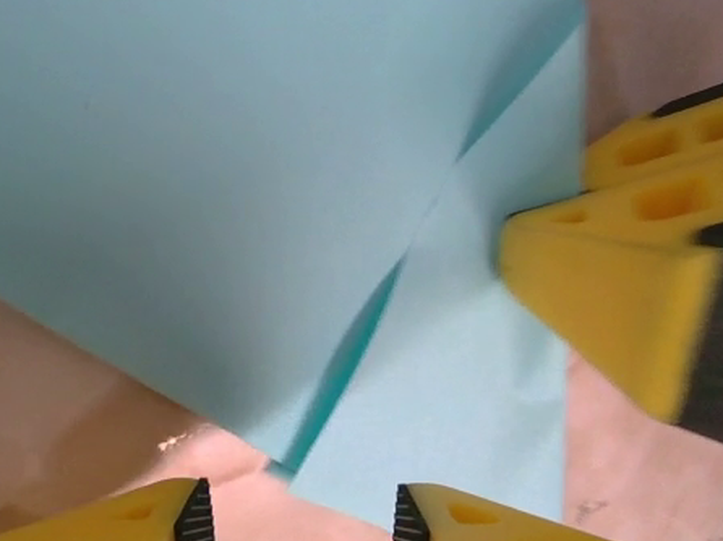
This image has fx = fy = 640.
From the fingertips, the distance to the teal paper sheet @ (185, 119) comes to 2.4 inches.
